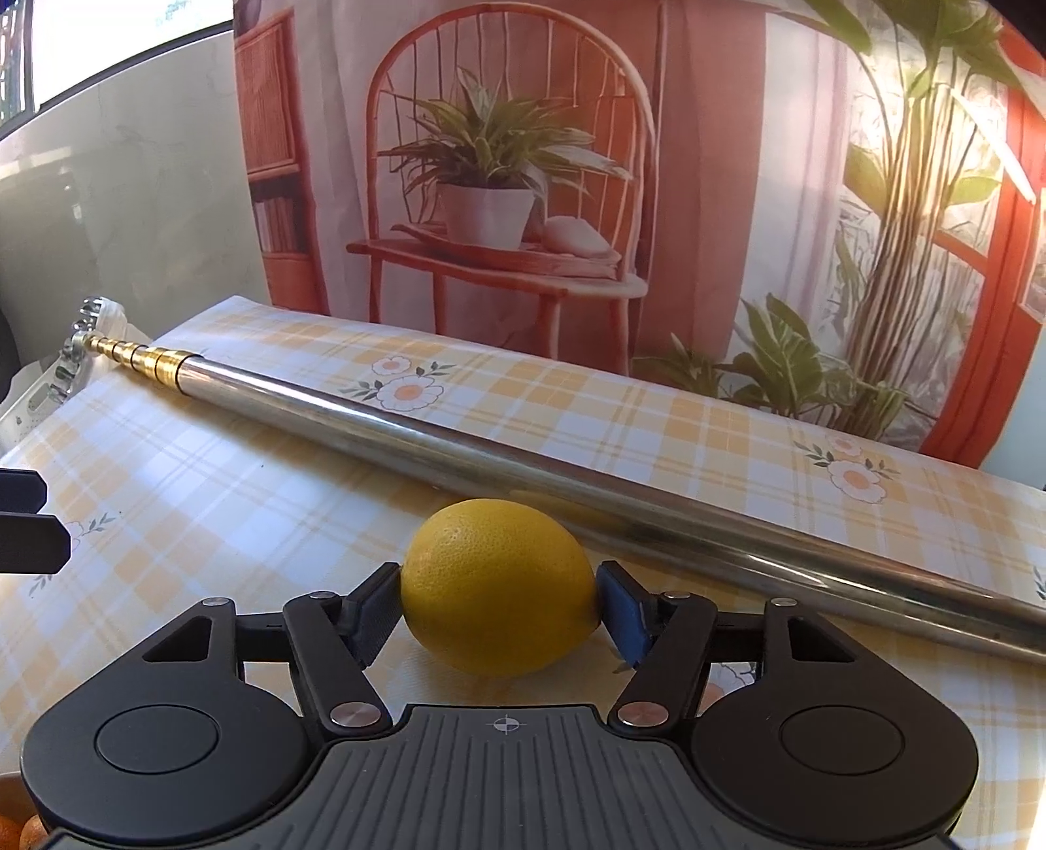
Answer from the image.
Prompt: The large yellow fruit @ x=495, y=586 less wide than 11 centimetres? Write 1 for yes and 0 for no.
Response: 1

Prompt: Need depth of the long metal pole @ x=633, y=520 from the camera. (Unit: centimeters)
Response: 18.0

